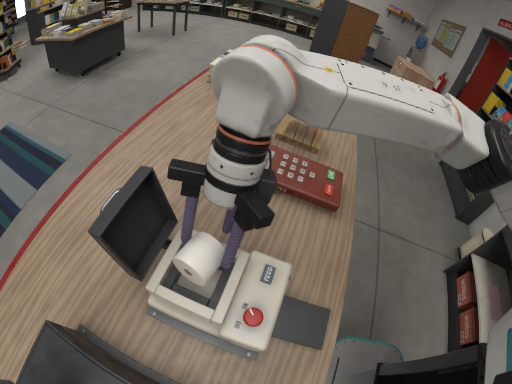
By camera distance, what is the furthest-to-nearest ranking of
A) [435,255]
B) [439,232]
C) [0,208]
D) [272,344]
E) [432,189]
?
[432,189] → [439,232] → [435,255] → [0,208] → [272,344]

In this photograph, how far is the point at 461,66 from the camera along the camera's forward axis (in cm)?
270.2

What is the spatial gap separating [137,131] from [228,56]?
0.608m

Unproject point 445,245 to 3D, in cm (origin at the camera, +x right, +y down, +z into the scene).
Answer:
(183.0, 51.7, 181.0)

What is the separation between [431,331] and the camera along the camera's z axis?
4.146ft

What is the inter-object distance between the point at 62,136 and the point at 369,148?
323.1 centimetres

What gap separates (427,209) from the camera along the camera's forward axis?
2068 mm

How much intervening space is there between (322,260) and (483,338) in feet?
5.366

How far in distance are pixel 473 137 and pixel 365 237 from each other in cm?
163.3

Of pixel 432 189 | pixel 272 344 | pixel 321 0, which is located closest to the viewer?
pixel 272 344

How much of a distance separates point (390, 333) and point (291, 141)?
1.431 meters

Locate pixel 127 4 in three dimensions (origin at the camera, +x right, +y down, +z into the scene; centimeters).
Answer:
(-452.3, -659.9, 590.2)

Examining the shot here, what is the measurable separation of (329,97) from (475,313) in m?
2.079

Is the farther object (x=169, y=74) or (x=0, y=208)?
(x=169, y=74)

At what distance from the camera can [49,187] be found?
1444 mm

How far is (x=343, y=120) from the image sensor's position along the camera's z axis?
239mm

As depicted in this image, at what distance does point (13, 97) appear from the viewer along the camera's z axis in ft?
6.863

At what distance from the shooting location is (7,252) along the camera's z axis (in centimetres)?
103.7

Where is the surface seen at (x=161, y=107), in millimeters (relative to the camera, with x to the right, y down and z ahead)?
(-337, -302, 787)

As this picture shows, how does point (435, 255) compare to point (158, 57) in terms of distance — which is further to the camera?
point (158, 57)

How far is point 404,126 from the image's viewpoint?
23.7 centimetres

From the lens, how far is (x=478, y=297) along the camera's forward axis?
109.7 centimetres

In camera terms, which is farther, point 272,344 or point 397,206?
point 397,206
